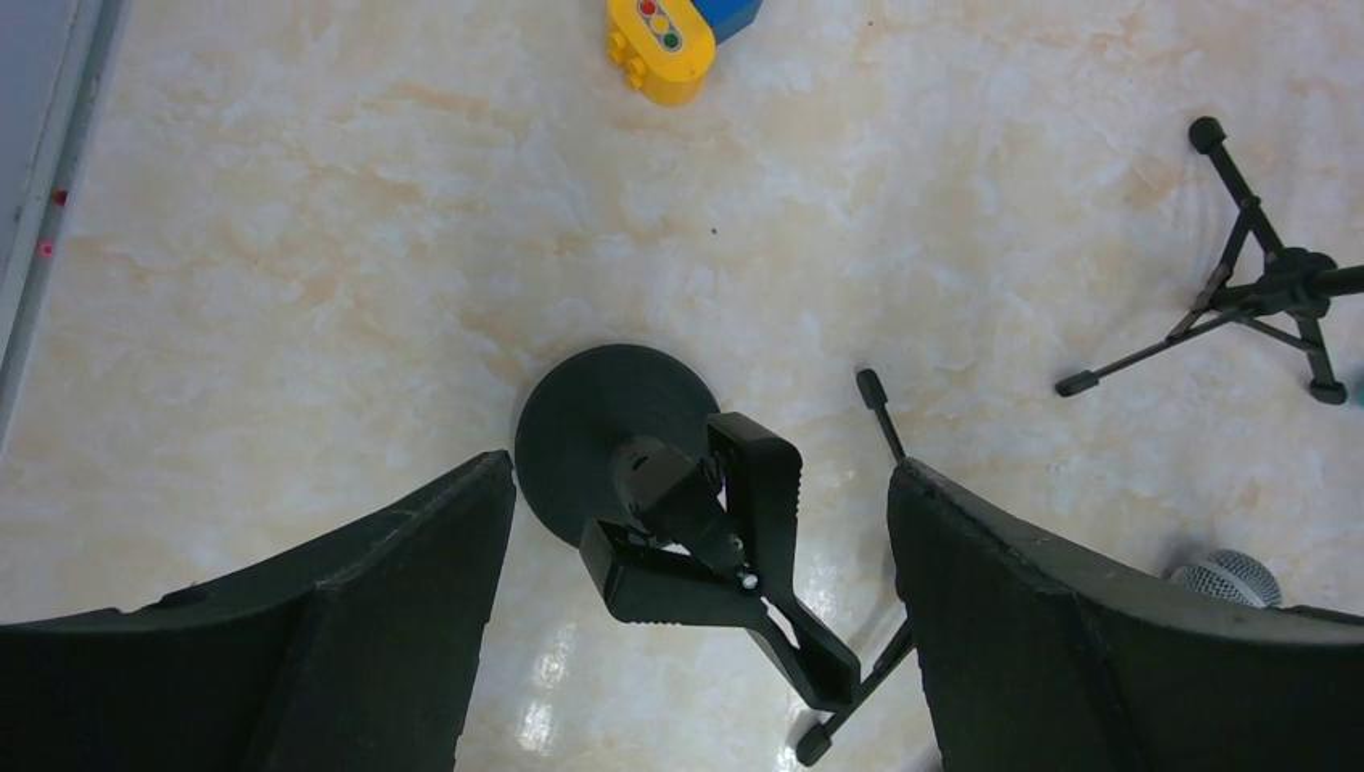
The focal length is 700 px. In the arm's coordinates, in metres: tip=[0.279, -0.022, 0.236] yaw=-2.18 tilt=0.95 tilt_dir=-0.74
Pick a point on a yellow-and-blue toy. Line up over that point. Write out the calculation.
Yellow-and-blue toy: pixel (668, 32)
Going straight down, the gripper lands at: (693, 476)
Offset right in the picture ≈ 0.020 m (as if seen from straight overhead; perspective puts the point's pixel left of the landing spot)
Offset up in the picture ≈ 0.209 m
Picture right, in the arm's axes = (cos(yaw), sin(yaw)) = (cos(-2.18), sin(-2.18)) = (-0.572, -0.820)
Picture up, in the arm's axes = (-sin(yaw), cos(yaw)) = (0.820, -0.572)
Move = offset right × picture right + offset up × picture up = 0.020 × (-0.572, -0.820) + 0.209 × (0.820, -0.572) = (0.160, -0.136) m
Goal = tip + move = (0.279, -0.022) + (0.160, -0.136) = (0.439, -0.158) m
Length of the move = √(0.160² + (-0.136)²) = 0.210 m
Lined up already (within 0.02 m)? 0.210 ≥ 0.02, so no
